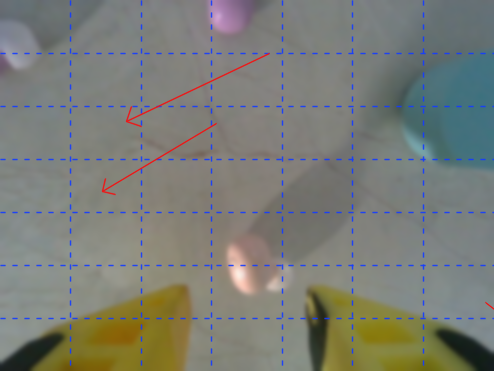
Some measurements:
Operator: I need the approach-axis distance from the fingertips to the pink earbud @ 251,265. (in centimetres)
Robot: 1.8 cm
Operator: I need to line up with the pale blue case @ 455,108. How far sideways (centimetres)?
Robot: 6.6 cm to the right
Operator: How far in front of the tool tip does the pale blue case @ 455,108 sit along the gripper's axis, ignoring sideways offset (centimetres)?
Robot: 3.0 cm
